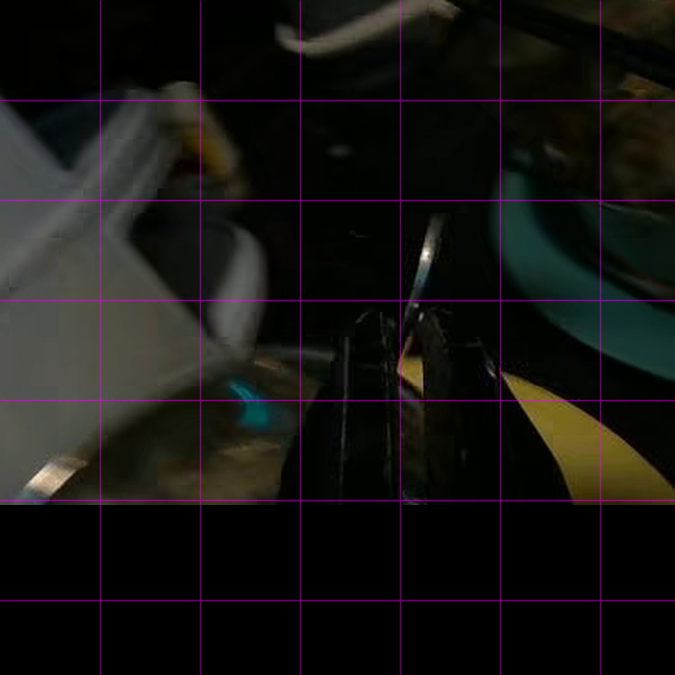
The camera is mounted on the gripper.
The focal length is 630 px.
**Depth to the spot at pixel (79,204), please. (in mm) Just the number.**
245

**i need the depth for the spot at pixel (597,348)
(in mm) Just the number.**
206

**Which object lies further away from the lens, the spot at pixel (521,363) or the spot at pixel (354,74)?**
spot at pixel (354,74)

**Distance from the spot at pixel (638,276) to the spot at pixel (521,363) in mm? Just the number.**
50

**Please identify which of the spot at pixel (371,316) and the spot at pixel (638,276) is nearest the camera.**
spot at pixel (371,316)

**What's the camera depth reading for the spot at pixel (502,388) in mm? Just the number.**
82

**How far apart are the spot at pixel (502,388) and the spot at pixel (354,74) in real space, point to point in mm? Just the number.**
411

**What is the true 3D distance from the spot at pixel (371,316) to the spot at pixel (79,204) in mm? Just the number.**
178

